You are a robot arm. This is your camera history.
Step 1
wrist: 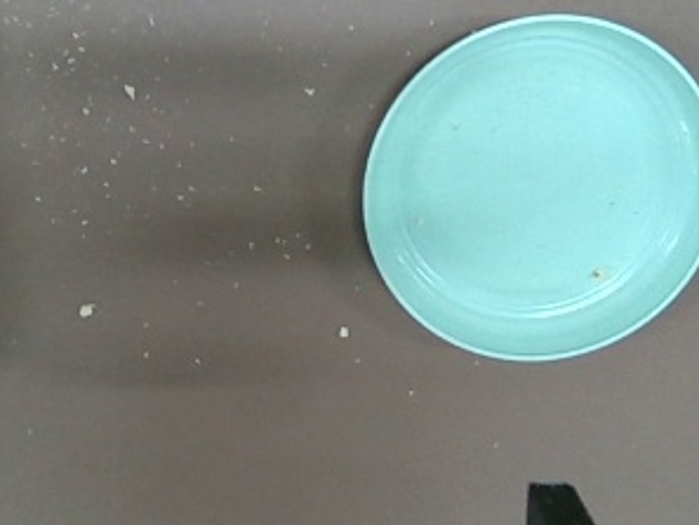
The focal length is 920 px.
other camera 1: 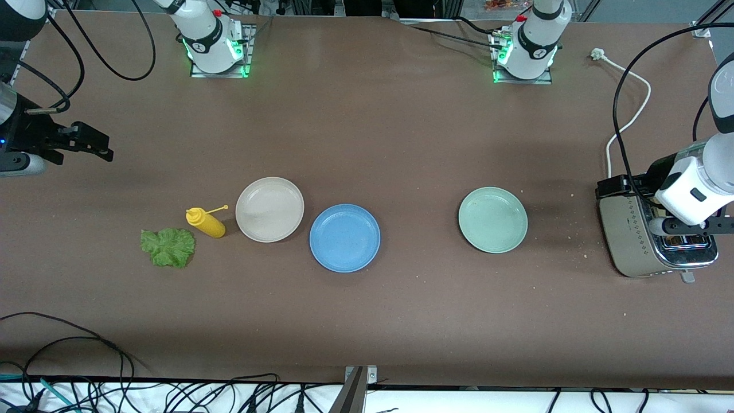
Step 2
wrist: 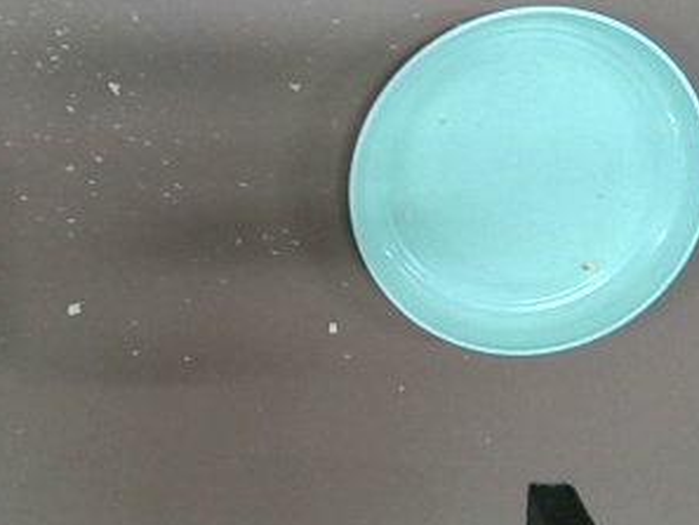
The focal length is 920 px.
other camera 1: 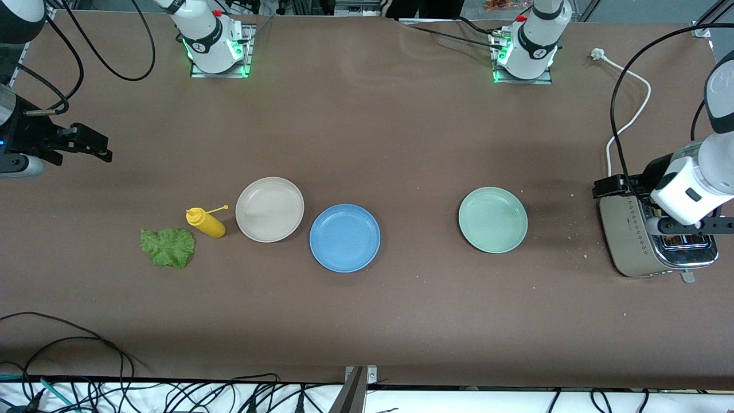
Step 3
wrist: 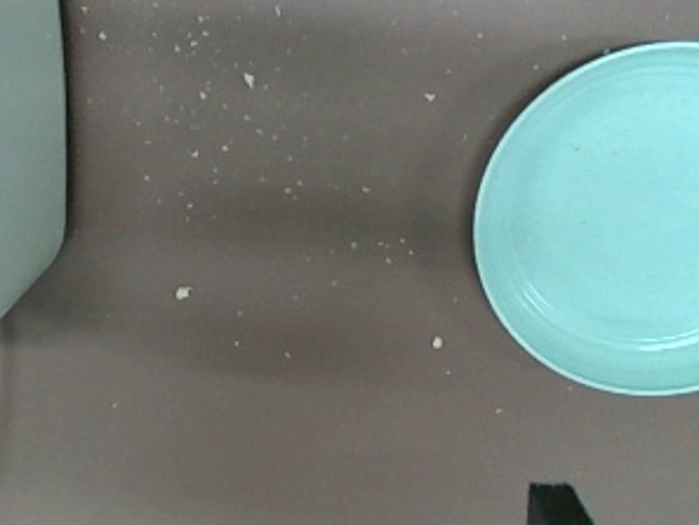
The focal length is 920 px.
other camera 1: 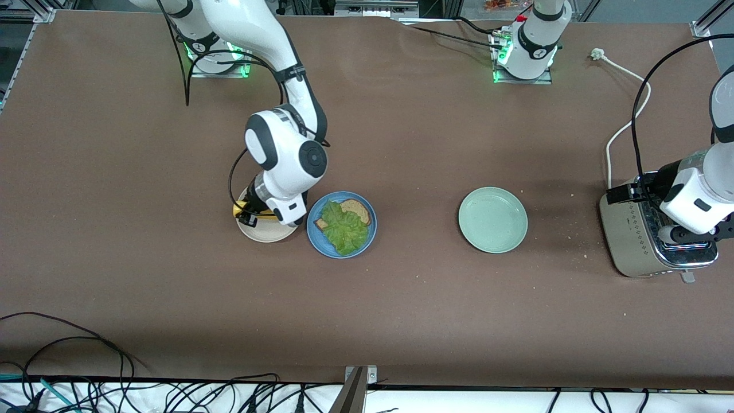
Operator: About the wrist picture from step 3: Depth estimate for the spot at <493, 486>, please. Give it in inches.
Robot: 22.9 inches or so.
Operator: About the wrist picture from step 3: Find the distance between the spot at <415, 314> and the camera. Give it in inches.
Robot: Its depth is about 21.2 inches.
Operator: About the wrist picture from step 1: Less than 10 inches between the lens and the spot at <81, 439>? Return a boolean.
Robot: false
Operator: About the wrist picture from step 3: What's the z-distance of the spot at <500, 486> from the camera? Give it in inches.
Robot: I'd say 22.9 inches.
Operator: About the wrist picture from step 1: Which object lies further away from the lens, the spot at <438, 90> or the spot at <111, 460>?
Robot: the spot at <111, 460>
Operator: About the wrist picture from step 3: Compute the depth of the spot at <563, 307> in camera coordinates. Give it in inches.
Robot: It's about 20.6 inches away.
